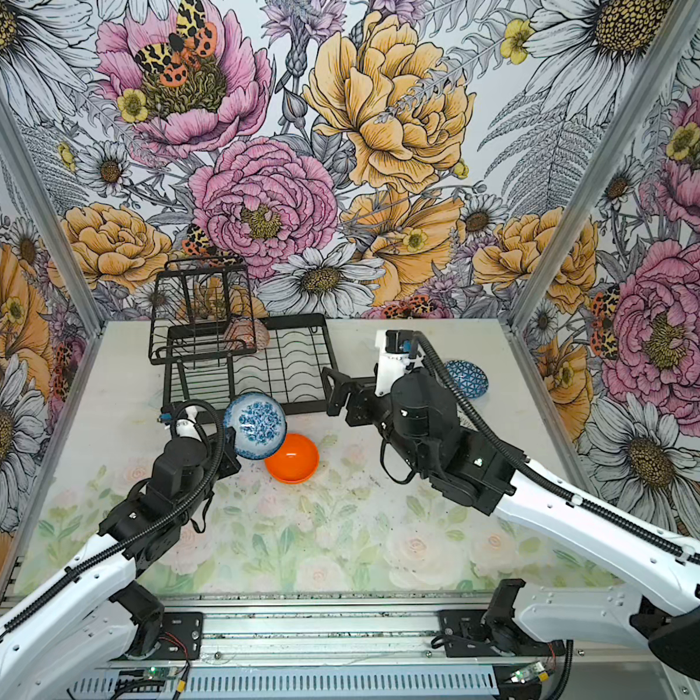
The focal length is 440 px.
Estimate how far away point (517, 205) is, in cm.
101.4
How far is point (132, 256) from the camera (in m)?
1.11
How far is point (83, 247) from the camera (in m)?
1.08
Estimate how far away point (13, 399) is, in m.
0.91
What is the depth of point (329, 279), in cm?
116.6
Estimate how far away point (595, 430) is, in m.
0.97
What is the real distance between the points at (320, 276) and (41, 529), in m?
0.84
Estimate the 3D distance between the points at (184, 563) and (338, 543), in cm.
29.4
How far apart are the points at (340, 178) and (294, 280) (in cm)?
28.8
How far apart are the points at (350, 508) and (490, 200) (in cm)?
74.8
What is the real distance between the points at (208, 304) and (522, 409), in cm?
84.6
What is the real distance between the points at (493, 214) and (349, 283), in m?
0.37
